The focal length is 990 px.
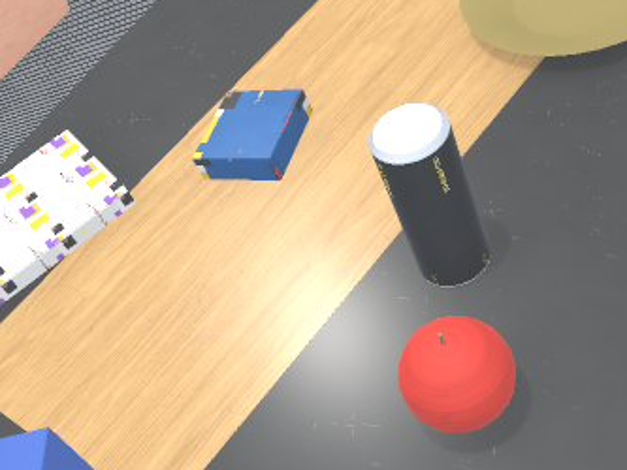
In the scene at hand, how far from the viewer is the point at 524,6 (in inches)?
34.29

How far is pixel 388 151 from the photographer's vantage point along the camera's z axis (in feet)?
2.007

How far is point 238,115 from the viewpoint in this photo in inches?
34.17

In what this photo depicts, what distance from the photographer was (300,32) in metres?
0.967

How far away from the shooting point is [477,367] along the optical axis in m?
0.573

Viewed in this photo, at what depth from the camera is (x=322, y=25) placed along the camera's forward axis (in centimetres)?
96.2

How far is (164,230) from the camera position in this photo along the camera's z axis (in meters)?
0.844

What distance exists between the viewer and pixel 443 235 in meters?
0.654
